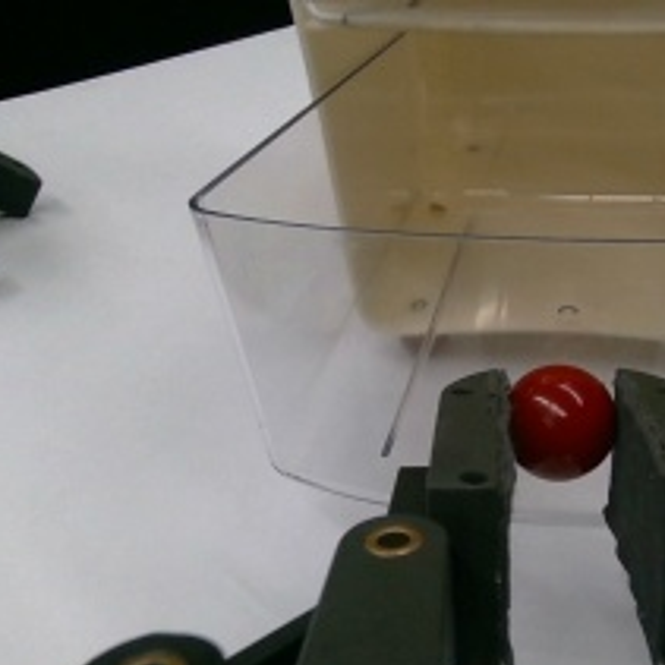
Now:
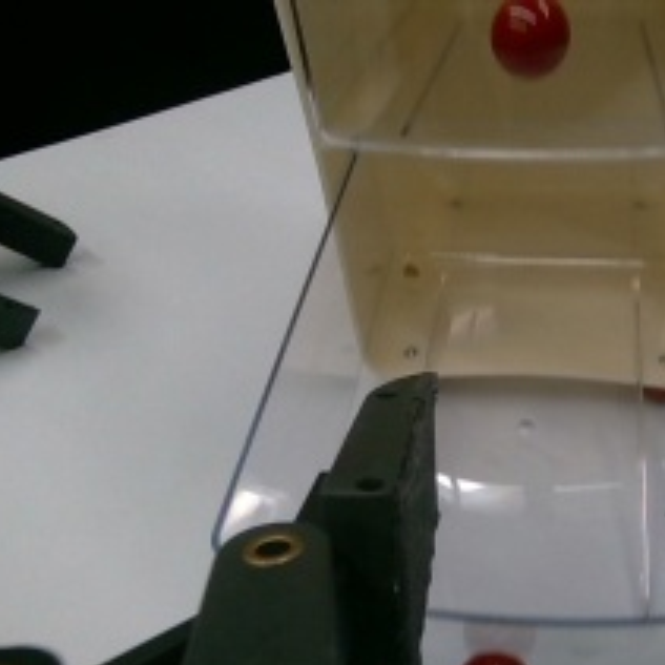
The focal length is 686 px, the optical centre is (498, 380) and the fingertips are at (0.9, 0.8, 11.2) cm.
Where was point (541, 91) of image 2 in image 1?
out of view
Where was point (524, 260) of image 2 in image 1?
[554, 203]
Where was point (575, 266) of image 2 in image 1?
[614, 211]
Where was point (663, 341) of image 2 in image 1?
out of view
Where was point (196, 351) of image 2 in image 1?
[169, 306]
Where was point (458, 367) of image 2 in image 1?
[475, 321]
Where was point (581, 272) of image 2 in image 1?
[622, 218]
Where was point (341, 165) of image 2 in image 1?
[343, 63]
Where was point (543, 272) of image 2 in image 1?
[577, 217]
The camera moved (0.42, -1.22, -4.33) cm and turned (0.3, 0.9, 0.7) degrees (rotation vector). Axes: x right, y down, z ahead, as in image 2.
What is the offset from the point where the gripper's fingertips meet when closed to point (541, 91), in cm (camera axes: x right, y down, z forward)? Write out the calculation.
Match in image 1: out of view, so can't triangulate
Depth by eye ≈ 18.6 cm
Right of the camera = (x − centre x) × depth ÷ focal length = (541 − 498) × 18.6 ÷ 686 = 1.2 cm
Down from the camera = (y − centre y) × depth ÷ focal length = (91 − 380) × 18.6 ÷ 686 = -7.8 cm
Offset = (right, down, depth) − fingertips = (1.2, -7.8, 18.6) − (0.9, 0.8, 11.2) = (0.3, -8.6, 7.4) cm
Is that point where the fingertips would close? no
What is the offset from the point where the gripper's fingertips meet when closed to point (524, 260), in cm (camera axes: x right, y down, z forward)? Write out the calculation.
Match in image 1: (554, 203)
Lens distortion: small
Without the rotation = (554, 203) rotated by (-0.3, -0.9, -0.7) degrees = (541, 206)
Parallax in y = 206 − 260 = -54 px
Pixels from centre = 206 − 380 = -174 px
Depth = (focal length × move down − pixels from centre × move ahead) ÷ parallax = (686 × (-1.22) − (-174) × (-4.33)) ÷ (-54) = (-836.92 − 753.42) ÷ (-54) = -1590.34 ÷ (-54) = 29.5 cm
Right of the camera = (x − centre x) × depth ÷ focal length = (524 − 498) × 29.5 ÷ 686 = 1.1 cm
Down from the camera = (y − centre y) × depth ÷ focal length = (260 − 380) × 29.5 ÷ 686 = -5.2 cm
Offset = (right, down, depth) − fingertips = (1.1, -5.2, 29.5) − (0.9, 0.8, 11.2) = (0.2, -6.0, 18.3) cm
Is that point where the fingertips would close? no
